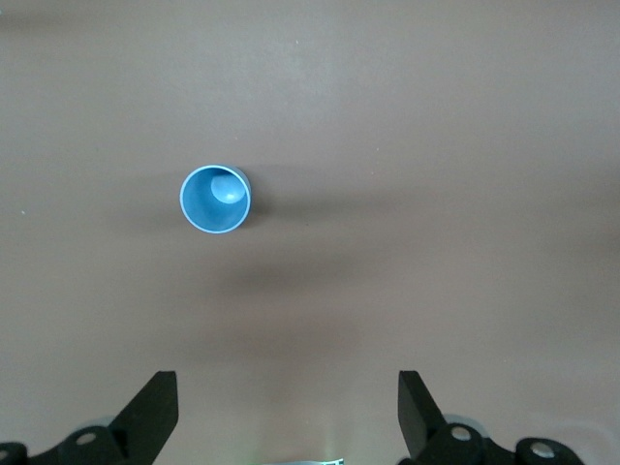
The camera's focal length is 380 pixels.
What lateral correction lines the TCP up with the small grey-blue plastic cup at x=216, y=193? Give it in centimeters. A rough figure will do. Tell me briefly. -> For the small grey-blue plastic cup at x=216, y=193: 13 cm to the left.
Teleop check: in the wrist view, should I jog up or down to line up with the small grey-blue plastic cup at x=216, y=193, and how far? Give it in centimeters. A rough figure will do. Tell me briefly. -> Just 9 cm up.
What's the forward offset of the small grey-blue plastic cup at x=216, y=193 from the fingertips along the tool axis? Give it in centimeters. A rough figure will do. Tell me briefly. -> I'd say 37 cm.
